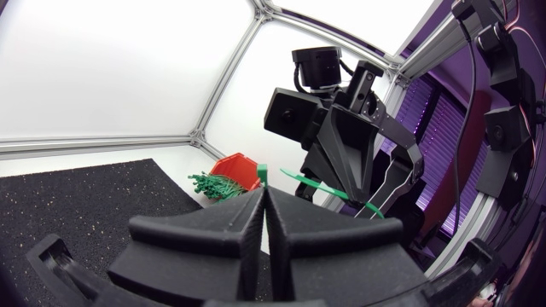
How far back from the spot at [305, 104] is the spot at [335, 61] along the optical axis?
[a] 3.1cm
[b] 5.3cm
-> a
What's the distance to the spot at [421, 55] from the camera position?
[a] 70.5cm
[b] 42.6cm
-> b
Can you see whether the spot at [144, 73] or the spot at [296, 107] is farther from the camera?
[a] the spot at [296, 107]
[b] the spot at [144, 73]
-> b
